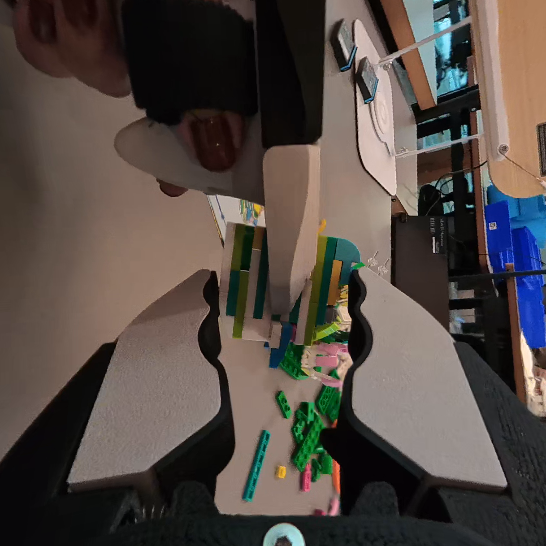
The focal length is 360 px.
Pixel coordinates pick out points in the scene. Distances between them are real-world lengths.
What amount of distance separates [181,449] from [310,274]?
7.8 centimetres

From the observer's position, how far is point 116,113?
203 mm

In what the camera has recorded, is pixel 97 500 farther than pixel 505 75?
No

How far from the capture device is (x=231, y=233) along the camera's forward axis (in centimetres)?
12.8

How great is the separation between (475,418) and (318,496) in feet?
1.018

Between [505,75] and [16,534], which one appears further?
[505,75]

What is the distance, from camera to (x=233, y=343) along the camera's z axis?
0.256 m

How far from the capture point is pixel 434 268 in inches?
25.90

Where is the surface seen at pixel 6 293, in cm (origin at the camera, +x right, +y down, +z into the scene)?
(-10.7, 0.9, 15.0)

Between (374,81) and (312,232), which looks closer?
(312,232)

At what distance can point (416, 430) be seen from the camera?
67 millimetres

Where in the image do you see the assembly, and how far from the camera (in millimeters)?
(248,275), 127 millimeters

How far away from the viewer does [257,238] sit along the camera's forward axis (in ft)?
0.417

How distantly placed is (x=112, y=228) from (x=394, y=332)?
0.156 m

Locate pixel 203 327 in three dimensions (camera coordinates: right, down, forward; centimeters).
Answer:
(-1.9, 1.5, 9.7)

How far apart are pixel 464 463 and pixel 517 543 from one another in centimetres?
1.3

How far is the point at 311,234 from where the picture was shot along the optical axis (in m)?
0.112

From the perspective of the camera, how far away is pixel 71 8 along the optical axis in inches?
4.19
